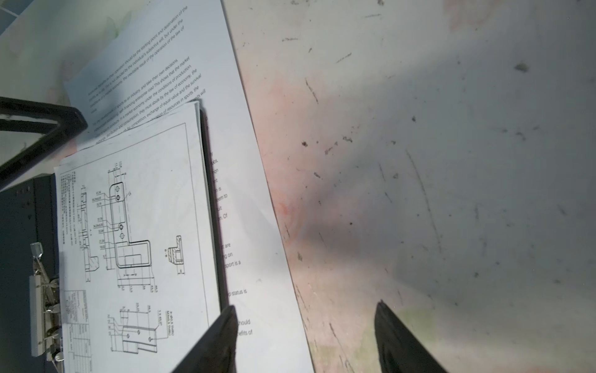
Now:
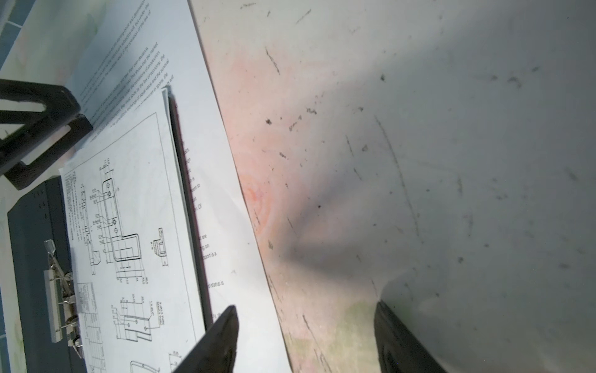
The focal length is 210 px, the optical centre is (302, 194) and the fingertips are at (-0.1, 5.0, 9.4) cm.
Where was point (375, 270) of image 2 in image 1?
[401, 281]
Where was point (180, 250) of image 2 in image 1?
[201, 259]
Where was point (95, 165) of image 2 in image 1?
[102, 167]
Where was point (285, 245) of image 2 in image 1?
[315, 257]
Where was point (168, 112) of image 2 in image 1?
[199, 124]
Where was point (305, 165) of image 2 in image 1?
[339, 185]
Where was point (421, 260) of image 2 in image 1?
[443, 275]
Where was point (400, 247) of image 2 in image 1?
[425, 262]
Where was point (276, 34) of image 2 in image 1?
[317, 68]
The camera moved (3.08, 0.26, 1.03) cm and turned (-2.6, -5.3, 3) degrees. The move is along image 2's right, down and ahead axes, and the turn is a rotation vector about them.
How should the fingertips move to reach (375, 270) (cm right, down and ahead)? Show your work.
Match in image 1: (401, 281)
Lens distortion: small
Without the rotation = (401, 281) rotated by (2.6, 5.3, -3) degrees = (428, 268)
Disparity in x = 428 - 375 = 53 px
Pixels from centre = 428 - 302 = 126 px
Depth = (focal length * move right - pixels from centre * move ahead) / disparity = (210 * 3.08 - 126 * 1.03) / 53 = (646.8 - 129.78) / 53 = 517.02 / 53 = 9.8 cm
Right of the camera: about 3.4 cm
Down from the camera: about 3.3 cm
Offset = (right, down, depth) - fingertips = (3.4, 3.3, 9.8) - (-0.1, 5.0, 9.4) = (3.5, -1.7, 0.4) cm
Between the fingers? maybe
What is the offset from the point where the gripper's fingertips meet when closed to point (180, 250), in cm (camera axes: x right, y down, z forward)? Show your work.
Match in image 1: (201, 259)
Lens distortion: small
Without the rotation = (201, 259) rotated by (2.6, 5.3, -3) degrees = (228, 251)
Disparity in x = 228 - 180 = 48 px
Pixels from centre = 228 - 302 = -74 px
Depth = (focal length * move right - pixels from centre * move ahead) / disparity = (210 * 3.08 - (-74) * 1.03) / 48 = (646.8 - (-76.22)) / 48 = 723.02 / 48 = 15.1 cm
Right of the camera: about -8.8 cm
Down from the camera: about 3.8 cm
Offset = (right, down, depth) - fingertips = (-8.8, 3.8, 15.1) - (-0.1, 5.0, 9.4) = (-8.7, -1.2, 5.7) cm
Between the fingers? no
